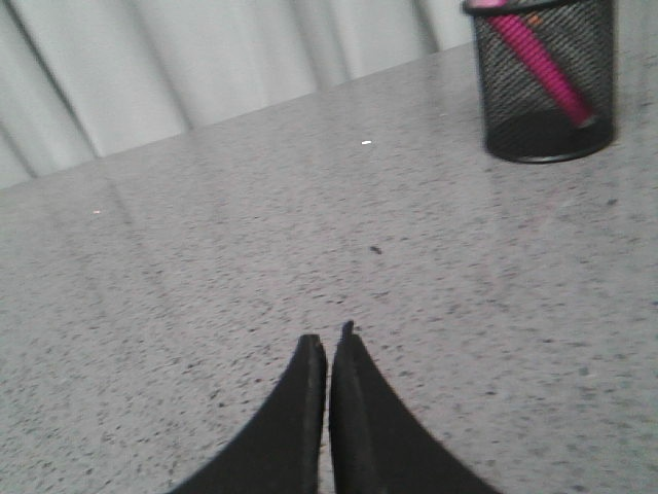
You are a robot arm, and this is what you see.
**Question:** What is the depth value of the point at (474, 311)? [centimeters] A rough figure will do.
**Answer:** Close to 22 centimeters.

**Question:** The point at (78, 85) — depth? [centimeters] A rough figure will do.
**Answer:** Its depth is about 52 centimeters.

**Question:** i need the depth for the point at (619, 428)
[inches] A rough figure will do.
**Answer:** Looks like 6 inches.

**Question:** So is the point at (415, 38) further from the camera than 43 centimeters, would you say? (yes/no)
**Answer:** yes

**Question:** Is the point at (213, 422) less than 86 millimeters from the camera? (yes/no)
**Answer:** no

